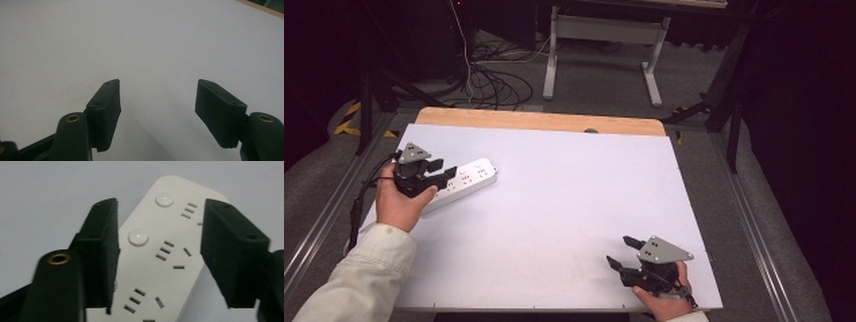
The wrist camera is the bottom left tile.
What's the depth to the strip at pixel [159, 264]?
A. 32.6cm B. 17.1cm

B.

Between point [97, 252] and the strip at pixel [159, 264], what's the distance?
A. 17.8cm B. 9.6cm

B.

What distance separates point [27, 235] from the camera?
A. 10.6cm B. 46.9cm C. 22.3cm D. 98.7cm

C.

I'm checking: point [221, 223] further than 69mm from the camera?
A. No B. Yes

B.

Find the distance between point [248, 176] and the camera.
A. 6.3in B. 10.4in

B.

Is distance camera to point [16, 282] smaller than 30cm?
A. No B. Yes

B.

